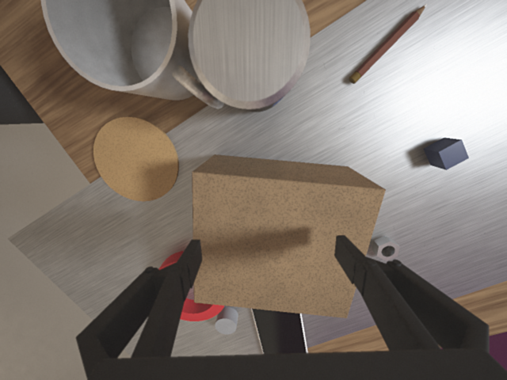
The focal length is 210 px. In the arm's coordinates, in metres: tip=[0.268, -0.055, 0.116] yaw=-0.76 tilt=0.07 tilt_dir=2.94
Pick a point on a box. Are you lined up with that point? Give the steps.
Box: at (279, 233)
Going straight down, the gripper lands at: (267, 231)
Offset right in the picture ≈ 0.009 m
Offset up in the picture ≈ -0.001 m
Picture right, in the arm's axes = (cos(yaw), sin(yaw)) = (cos(-0.76), sin(-0.76)) = (0.725, -0.689)
Picture up, in the arm's axes = (-sin(yaw), cos(yaw)) = (0.689, 0.725)
Move = offset right * picture right + offset up * picture up = 0.009 * (0.725, -0.689) + (-0.001) * (0.689, 0.725) = (0.006, -0.007) m
Goal = tip + move = (0.268, -0.055) + (0.006, -0.007) = (0.274, -0.062) m
Distance to move = sqrt(0.006^2 + (-0.007)^2) = 0.009 m
Lined up (within 0.02 m)? 0.009 < 0.02, so yes
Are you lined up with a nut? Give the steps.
Nut: at (387, 252)
Going straight down, the gripper lands at: (267, 231)
Offset right in the picture ≈ 0.158 m
Offset up in the picture ≈ -0.076 m
Picture right, in the arm's axes = (cos(yaw), sin(yaw)) = (cos(-0.76), sin(-0.76)) = (0.725, -0.689)
Picture up, in the arm's axes = (-sin(yaw), cos(yaw)) = (0.689, 0.725)
Move = offset right * picture right + offset up * picture up = 0.158 * (0.725, -0.689) + (-0.076) * (0.689, 0.725) = (0.062, -0.164) m
Goal = tip + move = (0.268, -0.055) + (0.062, -0.164) = (0.330, -0.219) m
Distance to move = sqrt(0.062^2 + (-0.164)^2) = 0.175 m
Lined up (within 0.02 m)? 0.175 >= 0.02, so no
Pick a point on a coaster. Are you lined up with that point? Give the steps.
Coaster: at (135, 158)
Going straight down, the gripper lands at: (267, 231)
Offset right in the picture ≈ -0.158 m
Offset up in the picture ≈ 0.053 m
Picture right, in the arm's axes = (cos(yaw), sin(yaw)) = (cos(-0.76), sin(-0.76)) = (0.725, -0.689)
Picture up, in the arm's axes = (-sin(yaw), cos(yaw)) = (0.689, 0.725)
Move = offset right * picture right + offset up * picture up = -0.158 * (0.725, -0.689) + 0.053 * (0.689, 0.725) = (-0.078, 0.147) m
Goal = tip + move = (0.268, -0.055) + (-0.078, 0.147) = (0.190, 0.092) m
Distance to move = sqrt((-0.078)^2 + 0.147^2) = 0.166 m
Lined up (within 0.02 m)? 0.166 >= 0.02, so no
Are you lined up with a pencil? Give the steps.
Pencil: at (386, 44)
Going straight down, the gripper lands at: (267, 231)
Offset right in the picture ≈ 0.115 m
Offset up in the picture ≈ 0.159 m
Picture right, in the arm's axes = (cos(yaw), sin(yaw)) = (cos(-0.76), sin(-0.76)) = (0.725, -0.689)
Picture up, in the arm's axes = (-sin(yaw), cos(yaw)) = (0.689, 0.725)
Move = offset right * picture right + offset up * picture up = 0.115 * (0.725, -0.689) + 0.159 * (0.689, 0.725) = (0.193, 0.036) m
Goal = tip + move = (0.268, -0.055) + (0.193, 0.036) = (0.461, -0.019) m
Distance to move = sqrt(0.193^2 + 0.036^2) = 0.196 m
Lined up (within 0.02 m)? 0.196 >= 0.02, so no
